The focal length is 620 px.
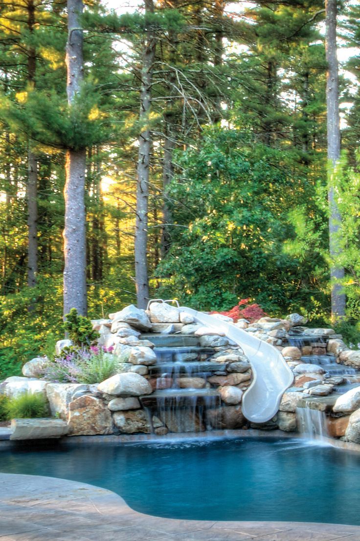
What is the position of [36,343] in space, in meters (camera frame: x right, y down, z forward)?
(-2.86, 1.45, 12.41)

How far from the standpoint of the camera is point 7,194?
1712cm

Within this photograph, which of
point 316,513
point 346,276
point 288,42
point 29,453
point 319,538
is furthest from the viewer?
point 288,42

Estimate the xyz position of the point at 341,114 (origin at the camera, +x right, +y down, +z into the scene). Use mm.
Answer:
(6085, -5864, 23484)

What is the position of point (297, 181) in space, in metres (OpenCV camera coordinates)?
(3.15, -2.39, 16.64)

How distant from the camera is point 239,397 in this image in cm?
864

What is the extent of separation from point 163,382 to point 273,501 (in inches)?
152

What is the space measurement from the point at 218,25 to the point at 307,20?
7.40 ft

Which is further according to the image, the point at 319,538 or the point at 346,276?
the point at 346,276

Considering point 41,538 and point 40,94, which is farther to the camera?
point 40,94

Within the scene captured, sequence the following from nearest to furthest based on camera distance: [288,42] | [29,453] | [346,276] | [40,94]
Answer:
[29,453], [40,94], [346,276], [288,42]

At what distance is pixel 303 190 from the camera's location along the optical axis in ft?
55.7

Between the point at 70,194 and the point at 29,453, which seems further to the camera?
the point at 70,194

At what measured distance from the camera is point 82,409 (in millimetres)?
8062

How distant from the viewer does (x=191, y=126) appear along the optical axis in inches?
635

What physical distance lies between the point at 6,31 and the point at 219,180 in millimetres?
6550

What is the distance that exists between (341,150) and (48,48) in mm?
6718

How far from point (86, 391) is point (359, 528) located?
5.05 meters

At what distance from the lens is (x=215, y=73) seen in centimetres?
1511

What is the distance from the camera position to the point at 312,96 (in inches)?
832

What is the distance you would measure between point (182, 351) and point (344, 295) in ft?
20.2

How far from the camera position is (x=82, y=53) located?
1276 cm

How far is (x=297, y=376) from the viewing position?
9.48 m
